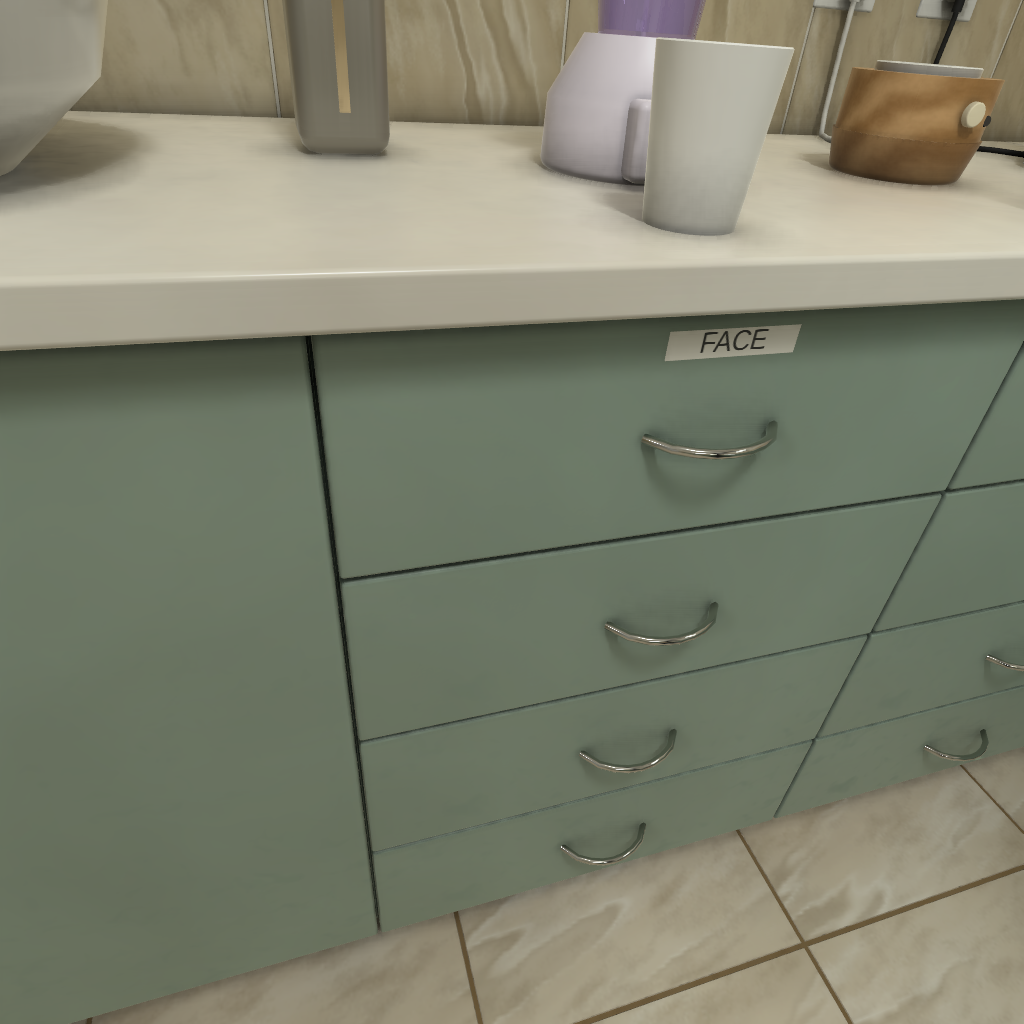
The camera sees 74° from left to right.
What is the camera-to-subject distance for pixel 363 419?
364 millimetres

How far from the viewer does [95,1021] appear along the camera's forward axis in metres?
0.723

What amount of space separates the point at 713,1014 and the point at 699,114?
2.910 feet

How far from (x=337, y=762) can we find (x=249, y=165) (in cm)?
44.5

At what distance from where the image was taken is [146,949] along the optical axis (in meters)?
0.601

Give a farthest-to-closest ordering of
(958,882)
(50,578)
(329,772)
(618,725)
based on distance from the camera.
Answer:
(958,882) → (618,725) → (329,772) → (50,578)

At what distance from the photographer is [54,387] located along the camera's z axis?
1.015 ft

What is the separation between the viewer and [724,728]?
67.6 cm

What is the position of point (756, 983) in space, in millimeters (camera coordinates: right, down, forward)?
(286, 552, 791)

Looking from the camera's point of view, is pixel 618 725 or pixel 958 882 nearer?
pixel 618 725

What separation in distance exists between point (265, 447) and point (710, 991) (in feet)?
2.659

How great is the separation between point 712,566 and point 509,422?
8.84 inches

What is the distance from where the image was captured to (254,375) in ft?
1.093

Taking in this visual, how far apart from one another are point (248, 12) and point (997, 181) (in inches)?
28.41

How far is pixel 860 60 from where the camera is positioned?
830 millimetres

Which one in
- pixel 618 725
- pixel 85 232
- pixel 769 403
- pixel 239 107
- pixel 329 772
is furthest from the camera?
pixel 239 107

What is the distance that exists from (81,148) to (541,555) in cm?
44.2

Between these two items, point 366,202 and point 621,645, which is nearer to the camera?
point 366,202

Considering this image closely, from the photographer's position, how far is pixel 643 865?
89.5 centimetres

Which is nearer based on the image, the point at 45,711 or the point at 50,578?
the point at 50,578

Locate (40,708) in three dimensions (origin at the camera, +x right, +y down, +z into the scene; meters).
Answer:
(-0.288, 0.120, 0.413)

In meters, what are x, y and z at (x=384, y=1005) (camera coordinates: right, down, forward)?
(-0.142, 0.549, 0.751)

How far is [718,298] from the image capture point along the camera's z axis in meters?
0.360
